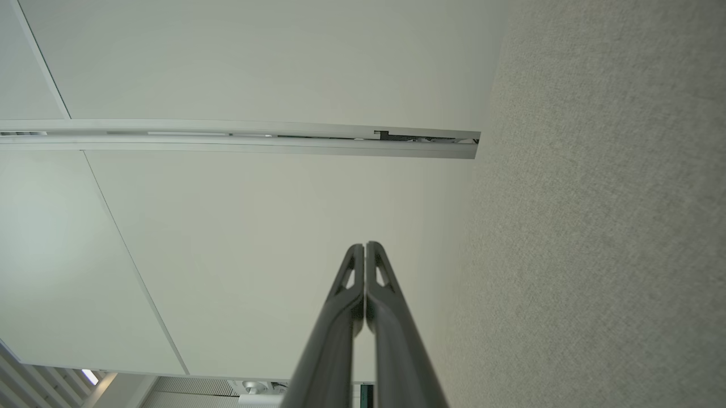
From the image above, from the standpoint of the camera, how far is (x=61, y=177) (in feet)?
2.237

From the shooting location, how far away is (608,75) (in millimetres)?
165

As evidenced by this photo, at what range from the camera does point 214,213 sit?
745 millimetres

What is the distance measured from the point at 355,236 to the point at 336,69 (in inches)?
16.13

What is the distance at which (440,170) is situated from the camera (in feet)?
2.282

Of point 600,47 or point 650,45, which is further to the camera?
point 600,47

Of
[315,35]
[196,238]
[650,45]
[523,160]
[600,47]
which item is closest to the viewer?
[650,45]

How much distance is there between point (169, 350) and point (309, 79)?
3.377ft

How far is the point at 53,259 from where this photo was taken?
79.3 centimetres

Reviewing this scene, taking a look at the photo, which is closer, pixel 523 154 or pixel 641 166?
pixel 641 166

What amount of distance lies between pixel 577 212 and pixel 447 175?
0.535 metres

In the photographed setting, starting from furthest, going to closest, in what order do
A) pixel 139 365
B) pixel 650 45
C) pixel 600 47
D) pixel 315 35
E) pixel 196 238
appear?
pixel 139 365 → pixel 196 238 → pixel 315 35 → pixel 600 47 → pixel 650 45

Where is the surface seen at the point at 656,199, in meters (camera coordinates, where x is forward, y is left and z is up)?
(0.133, -0.146, 0.013)

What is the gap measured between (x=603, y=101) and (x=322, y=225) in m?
0.658

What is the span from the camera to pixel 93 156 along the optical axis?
665 millimetres

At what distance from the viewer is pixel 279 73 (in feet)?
1.974

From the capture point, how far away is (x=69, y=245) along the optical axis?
0.776 meters

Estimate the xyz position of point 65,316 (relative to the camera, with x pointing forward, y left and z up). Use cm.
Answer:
(90.4, 100.9, -30.9)

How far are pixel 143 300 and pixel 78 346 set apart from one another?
41.7 cm

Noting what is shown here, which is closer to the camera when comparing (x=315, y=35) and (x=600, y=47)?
(x=600, y=47)

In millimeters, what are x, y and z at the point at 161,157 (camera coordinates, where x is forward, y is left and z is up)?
(672, 489, 166)

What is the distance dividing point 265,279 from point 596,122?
2.754 ft

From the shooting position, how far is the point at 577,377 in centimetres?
17.4
